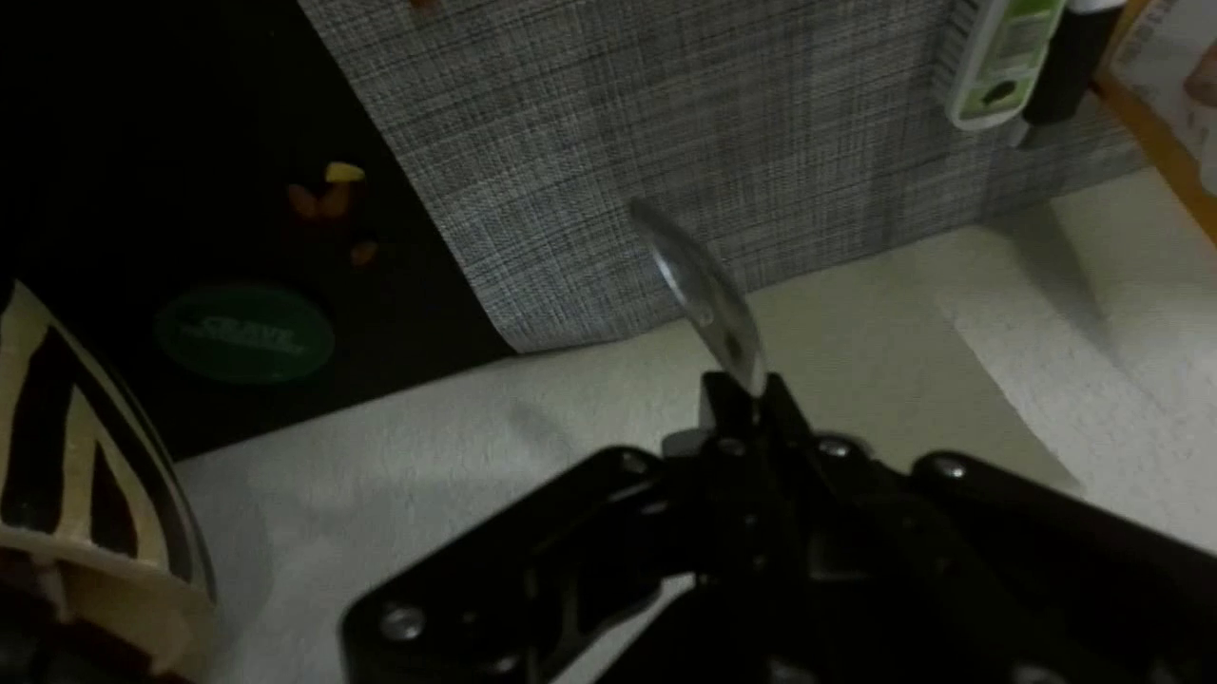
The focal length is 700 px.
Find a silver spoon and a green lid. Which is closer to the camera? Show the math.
Silver spoon: pixel (705, 297), depth: about 16.4 cm
Green lid: pixel (244, 332), depth: about 39.3 cm
Compare the depths: 16.4 < 39.3
Closer to the camera: silver spoon
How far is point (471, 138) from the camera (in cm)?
31.7
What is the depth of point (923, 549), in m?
0.09
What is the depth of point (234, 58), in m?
0.27
